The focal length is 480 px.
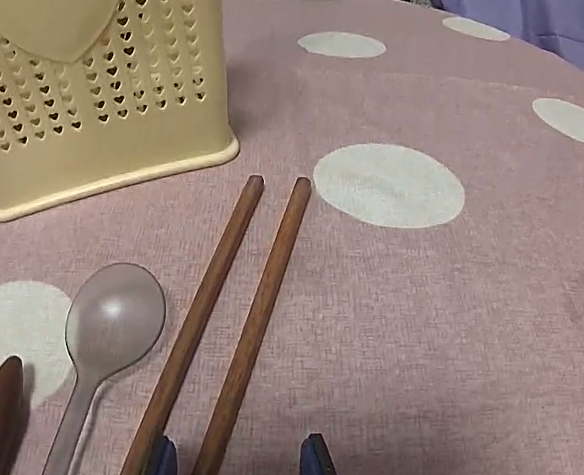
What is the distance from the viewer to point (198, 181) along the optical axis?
8.81 inches

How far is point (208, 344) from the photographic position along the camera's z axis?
153 millimetres

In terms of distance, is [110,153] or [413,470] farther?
[110,153]

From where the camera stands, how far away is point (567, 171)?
24.0cm

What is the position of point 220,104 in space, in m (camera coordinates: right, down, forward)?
(-0.032, -0.063, 0.218)

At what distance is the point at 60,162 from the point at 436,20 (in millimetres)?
403

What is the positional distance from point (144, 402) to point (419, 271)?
0.360ft

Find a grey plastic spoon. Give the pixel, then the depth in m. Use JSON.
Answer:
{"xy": [104, 332], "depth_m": 0.144}

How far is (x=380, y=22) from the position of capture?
1.405 feet

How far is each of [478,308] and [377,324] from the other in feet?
0.133

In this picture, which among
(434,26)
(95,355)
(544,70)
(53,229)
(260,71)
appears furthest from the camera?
(434,26)

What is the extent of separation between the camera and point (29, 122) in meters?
0.187

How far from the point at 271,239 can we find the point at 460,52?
0.289 m

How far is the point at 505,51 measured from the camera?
391mm

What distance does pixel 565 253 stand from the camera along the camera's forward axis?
0.189 m

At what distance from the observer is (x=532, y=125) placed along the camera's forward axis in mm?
278

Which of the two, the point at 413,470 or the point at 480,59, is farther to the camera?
the point at 480,59

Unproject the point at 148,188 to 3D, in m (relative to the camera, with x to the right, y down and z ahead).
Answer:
(-0.068, -0.025, 0.221)

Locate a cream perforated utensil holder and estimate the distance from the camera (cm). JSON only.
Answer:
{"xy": [62, 43], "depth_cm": 16.8}
